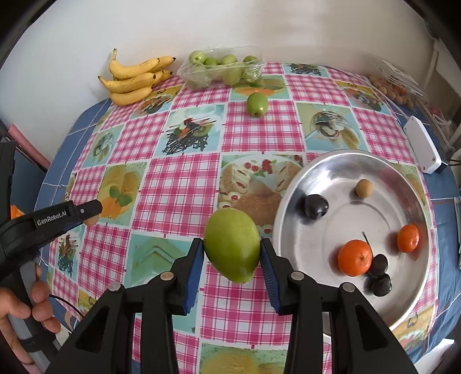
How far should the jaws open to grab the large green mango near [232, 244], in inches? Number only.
1.5
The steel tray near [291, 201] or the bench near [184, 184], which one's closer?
steel tray
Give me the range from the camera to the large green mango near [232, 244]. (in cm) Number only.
10.5
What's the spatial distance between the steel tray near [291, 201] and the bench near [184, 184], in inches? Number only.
5.7
